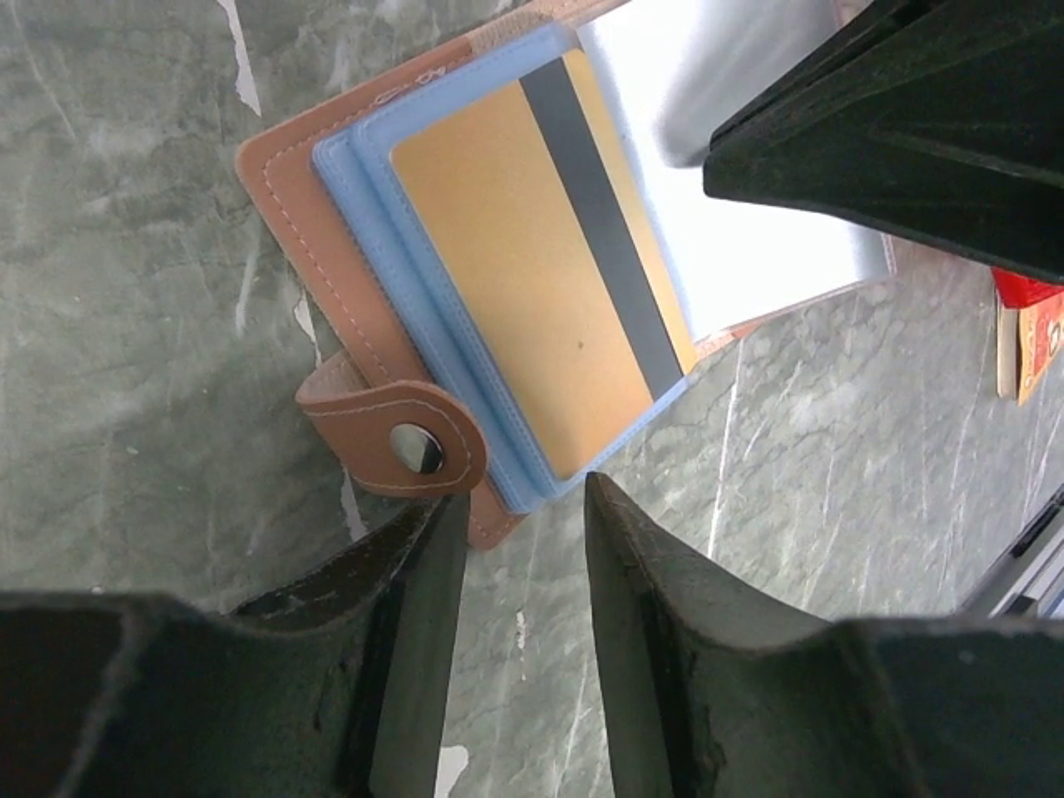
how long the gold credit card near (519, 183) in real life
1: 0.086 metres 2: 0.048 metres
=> 1
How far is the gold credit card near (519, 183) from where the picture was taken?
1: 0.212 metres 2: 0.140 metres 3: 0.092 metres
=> 2
